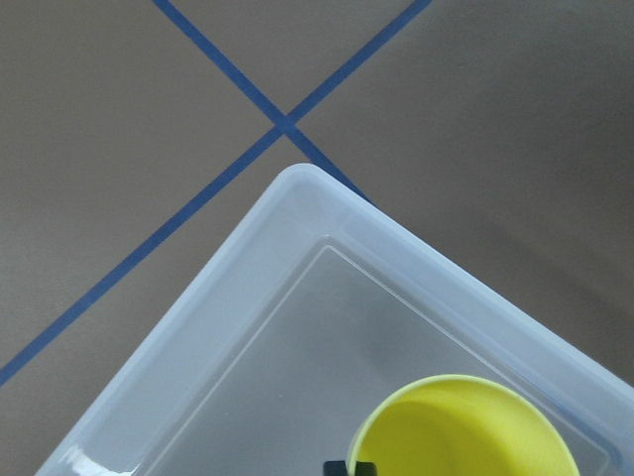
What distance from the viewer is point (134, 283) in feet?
1.060

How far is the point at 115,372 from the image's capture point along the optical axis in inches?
12.22

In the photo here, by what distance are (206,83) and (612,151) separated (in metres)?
0.289

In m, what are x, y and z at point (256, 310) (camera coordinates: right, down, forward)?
(-0.040, 0.046, 0.304)

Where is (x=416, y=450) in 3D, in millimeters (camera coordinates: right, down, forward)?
(52, 110, 241)

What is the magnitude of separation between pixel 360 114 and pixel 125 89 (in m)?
0.186

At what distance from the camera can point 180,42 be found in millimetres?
364

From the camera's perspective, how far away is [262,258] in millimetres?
263

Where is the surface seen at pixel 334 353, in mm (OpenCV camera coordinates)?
(11, 72, 293)

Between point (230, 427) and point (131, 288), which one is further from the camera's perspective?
point (131, 288)

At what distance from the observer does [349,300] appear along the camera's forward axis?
0.983 ft

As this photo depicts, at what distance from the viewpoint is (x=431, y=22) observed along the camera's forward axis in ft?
1.110

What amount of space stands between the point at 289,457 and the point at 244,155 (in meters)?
0.205

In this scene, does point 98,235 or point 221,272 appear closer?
point 221,272

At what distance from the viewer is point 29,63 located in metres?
0.380

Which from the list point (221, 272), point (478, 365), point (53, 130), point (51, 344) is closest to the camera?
point (221, 272)

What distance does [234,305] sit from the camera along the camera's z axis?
29.2 cm

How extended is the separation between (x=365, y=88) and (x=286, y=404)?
0.224 metres

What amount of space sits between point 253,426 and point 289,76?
246 mm

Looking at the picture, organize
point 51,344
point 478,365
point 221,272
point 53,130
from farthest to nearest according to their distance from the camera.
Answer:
point 53,130
point 51,344
point 478,365
point 221,272

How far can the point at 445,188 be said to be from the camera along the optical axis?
12.15 inches

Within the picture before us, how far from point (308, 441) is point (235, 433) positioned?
4.7cm
